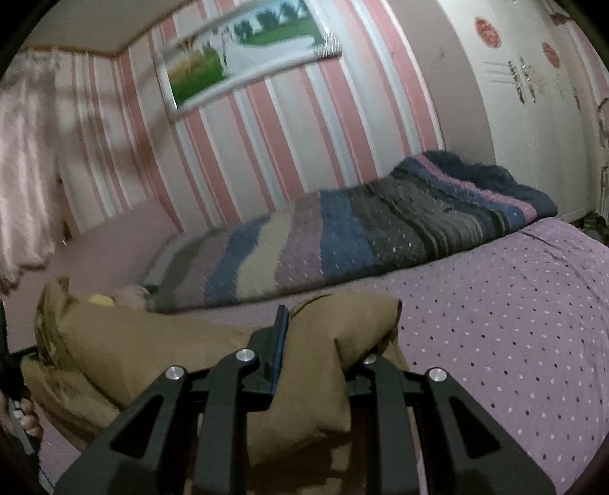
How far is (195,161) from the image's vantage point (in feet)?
5.048

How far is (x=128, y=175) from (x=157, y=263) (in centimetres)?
94.6

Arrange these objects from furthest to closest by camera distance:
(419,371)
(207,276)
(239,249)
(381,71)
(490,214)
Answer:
(381,71) > (239,249) > (207,276) > (490,214) > (419,371)

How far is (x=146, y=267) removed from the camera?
1280mm

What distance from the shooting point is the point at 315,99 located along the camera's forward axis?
1333mm

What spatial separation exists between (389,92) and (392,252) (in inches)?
50.67

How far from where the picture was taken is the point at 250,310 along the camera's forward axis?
743 millimetres

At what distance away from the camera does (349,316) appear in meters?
0.088

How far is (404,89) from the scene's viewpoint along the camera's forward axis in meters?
1.241

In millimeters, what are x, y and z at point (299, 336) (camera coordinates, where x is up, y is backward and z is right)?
(-33, -88, -3)

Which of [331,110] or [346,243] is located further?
[331,110]

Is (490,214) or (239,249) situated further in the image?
(239,249)

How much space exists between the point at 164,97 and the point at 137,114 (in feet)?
1.034

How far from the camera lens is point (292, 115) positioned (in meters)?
1.387

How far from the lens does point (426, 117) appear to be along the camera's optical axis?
1.308 meters

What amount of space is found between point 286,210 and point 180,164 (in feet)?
3.171

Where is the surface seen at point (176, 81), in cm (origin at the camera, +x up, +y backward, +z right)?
(129.0, -124.0, -98.5)
